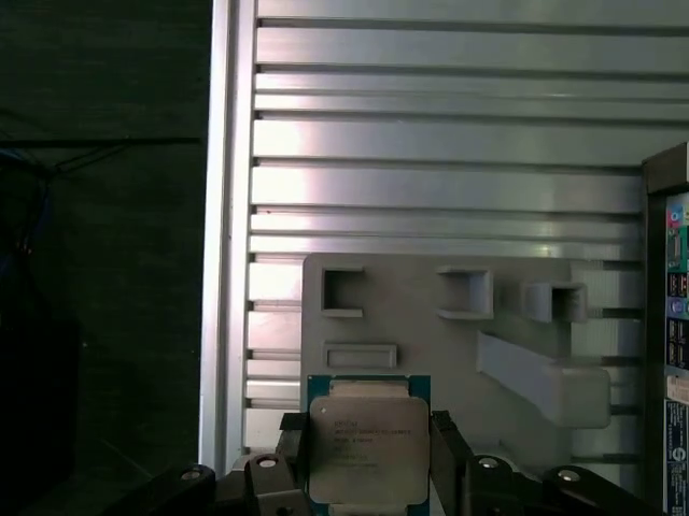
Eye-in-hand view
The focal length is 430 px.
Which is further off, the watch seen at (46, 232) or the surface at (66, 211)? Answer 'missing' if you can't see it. missing
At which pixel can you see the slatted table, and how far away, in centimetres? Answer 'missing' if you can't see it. (431, 141), 35.6 cm
